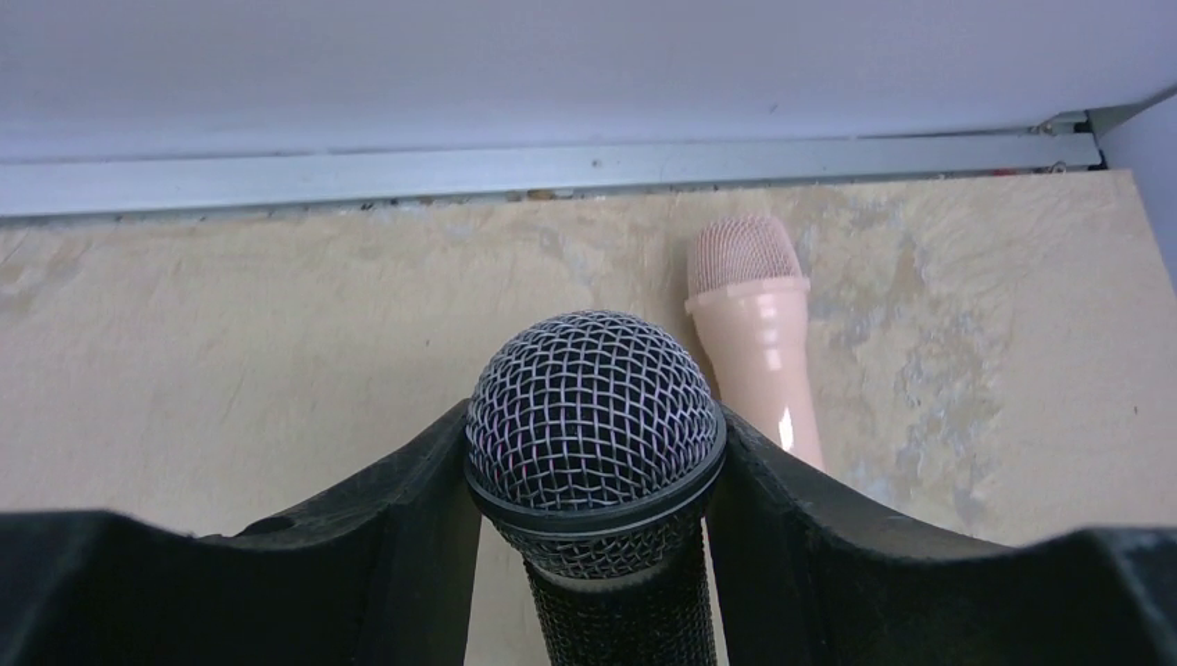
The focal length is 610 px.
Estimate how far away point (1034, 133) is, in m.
0.38
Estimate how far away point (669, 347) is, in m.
0.12
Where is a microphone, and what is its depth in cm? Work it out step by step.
Pixel: (594, 419)
Opposite edges: (471, 488), (709, 488)
Size in pixels = 709 − 471 = 238 px
True size ≈ 4.3 cm
Depth = focal length × true size ÷ size in pixels = 610 × 4.3 ÷ 238 = 11.0 cm
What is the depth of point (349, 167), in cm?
25.5
